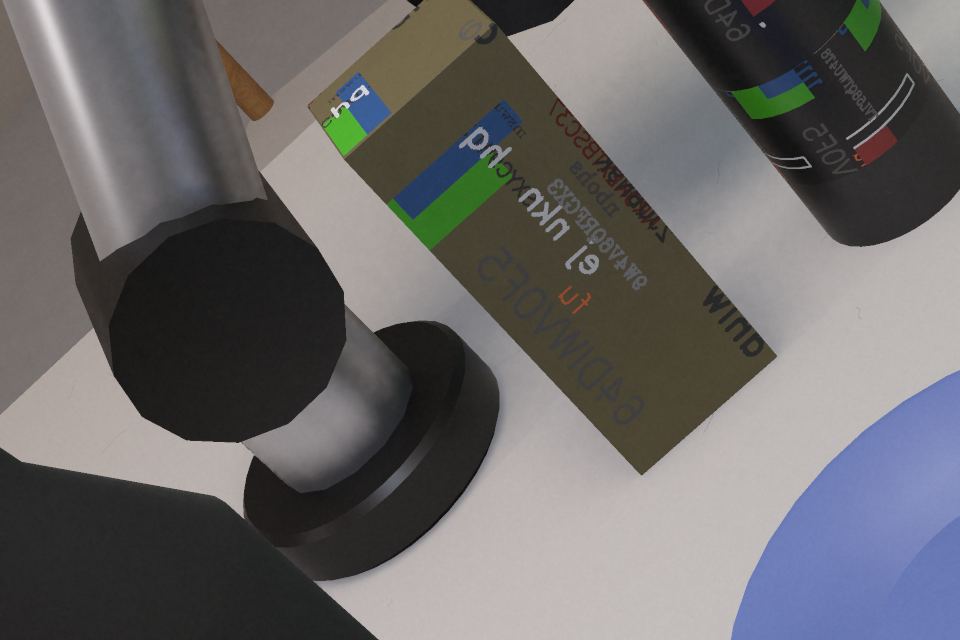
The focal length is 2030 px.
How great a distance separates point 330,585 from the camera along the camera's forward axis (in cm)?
96.0

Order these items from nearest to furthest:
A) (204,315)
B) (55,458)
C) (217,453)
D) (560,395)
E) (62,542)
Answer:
(62,542), (204,315), (560,395), (217,453), (55,458)

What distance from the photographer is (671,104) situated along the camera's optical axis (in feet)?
3.484

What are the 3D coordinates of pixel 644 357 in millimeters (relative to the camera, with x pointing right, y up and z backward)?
(68, -16, -840)

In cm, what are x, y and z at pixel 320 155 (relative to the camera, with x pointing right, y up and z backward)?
(-10.3, 10.6, -130.9)

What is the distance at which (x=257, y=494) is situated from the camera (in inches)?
38.91

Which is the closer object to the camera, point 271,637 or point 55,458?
point 271,637

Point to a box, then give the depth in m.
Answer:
[540,227], 0.802 m

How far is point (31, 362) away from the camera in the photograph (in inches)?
124.22

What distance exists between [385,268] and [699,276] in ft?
1.127

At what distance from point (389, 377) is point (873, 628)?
310mm

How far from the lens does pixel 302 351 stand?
893mm

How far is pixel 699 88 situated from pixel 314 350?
0.918 feet

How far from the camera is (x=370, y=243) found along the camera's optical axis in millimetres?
1177

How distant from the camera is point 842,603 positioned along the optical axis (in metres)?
0.723

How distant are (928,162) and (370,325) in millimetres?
368

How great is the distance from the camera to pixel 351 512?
0.924 metres
